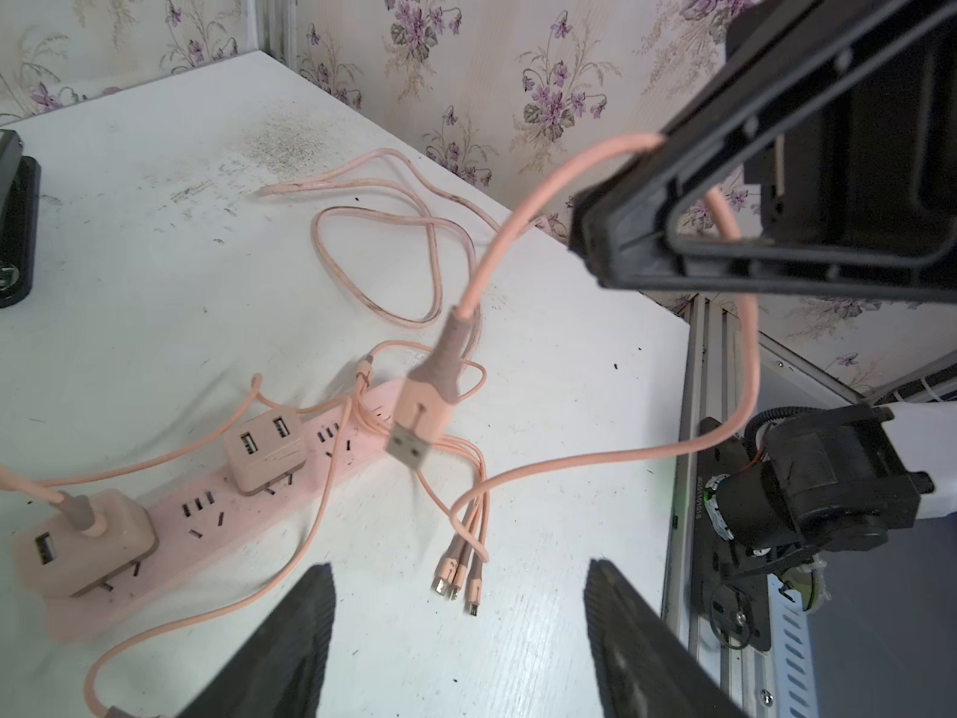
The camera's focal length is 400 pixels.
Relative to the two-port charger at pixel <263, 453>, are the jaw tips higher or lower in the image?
Lower.

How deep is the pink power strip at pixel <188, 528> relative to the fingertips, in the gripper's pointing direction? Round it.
Approx. 10 centimeters.

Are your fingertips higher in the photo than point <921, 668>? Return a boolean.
True.

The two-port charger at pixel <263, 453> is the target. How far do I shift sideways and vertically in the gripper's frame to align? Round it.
Left by 11 centimeters, down by 6 centimeters.

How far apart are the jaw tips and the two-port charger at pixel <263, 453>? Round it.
roughly 17 centimeters

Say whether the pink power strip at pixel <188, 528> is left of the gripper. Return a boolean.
true

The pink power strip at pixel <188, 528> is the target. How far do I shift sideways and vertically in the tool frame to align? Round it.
Left by 16 centimeters, down by 10 centimeters.

